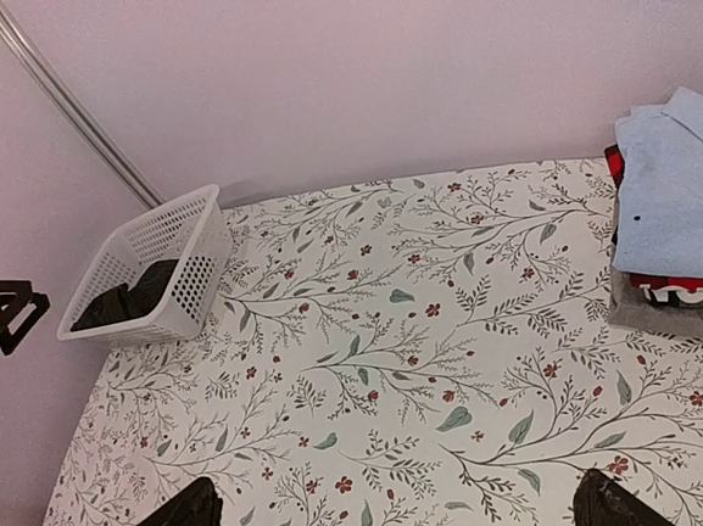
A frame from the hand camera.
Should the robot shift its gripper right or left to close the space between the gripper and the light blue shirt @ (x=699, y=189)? Right.
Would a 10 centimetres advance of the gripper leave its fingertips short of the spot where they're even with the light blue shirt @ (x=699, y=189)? Yes.
